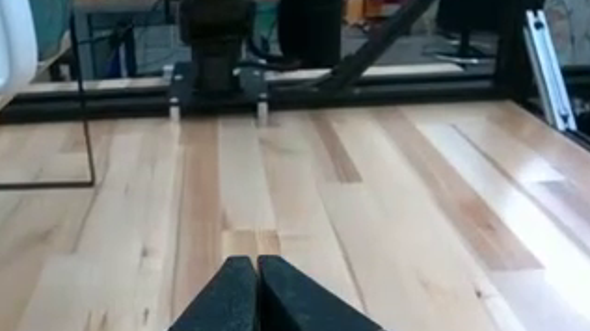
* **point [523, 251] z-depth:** 46.3cm
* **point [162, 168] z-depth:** 59.5cm
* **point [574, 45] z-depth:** 375.7cm
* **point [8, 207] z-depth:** 51.2cm
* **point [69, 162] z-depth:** 60.9cm
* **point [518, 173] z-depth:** 58.8cm
